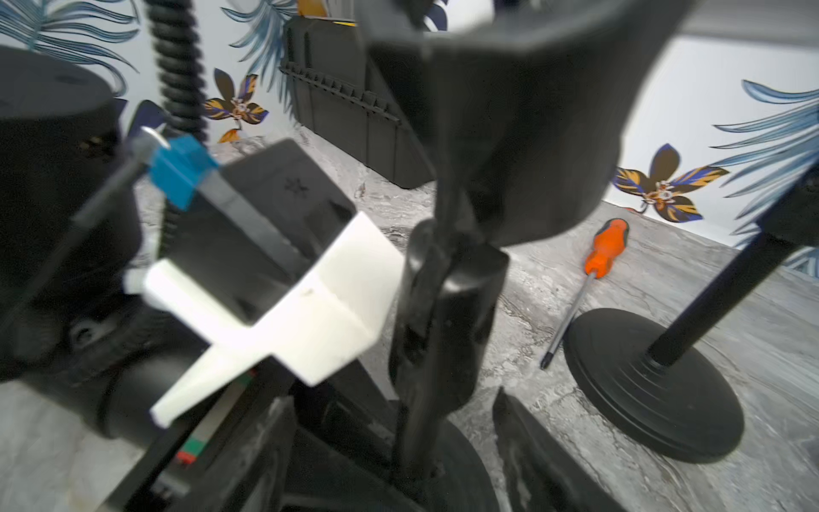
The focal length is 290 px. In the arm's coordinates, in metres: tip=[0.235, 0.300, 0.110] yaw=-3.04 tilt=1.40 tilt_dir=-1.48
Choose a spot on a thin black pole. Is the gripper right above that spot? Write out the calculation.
Thin black pole: pixel (721, 304)
Going straight down, the gripper lands at: (398, 414)
Offset right in the image ≈ 0.205 m
Offset up in the image ≈ 0.082 m
Image right, in the arm's axes = (cos(yaw), sin(yaw)) = (cos(-3.04), sin(-3.04)) = (-0.995, -0.101)
Image up, in the arm's axes = (-sin(yaw), cos(yaw)) = (0.101, -0.995)
Move = offset right × image right + offset up × image up = 0.205 × (-0.995, -0.101) + 0.082 × (0.101, -0.995) = (-0.196, -0.102) m
New position = tip + move = (0.235, 0.300) + (-0.196, -0.102) = (0.039, 0.198) m
Distance to move = √((-0.196)² + (-0.102)²) = 0.221 m
Lined up (within 0.02 m)? 0.221 ≥ 0.02, so no
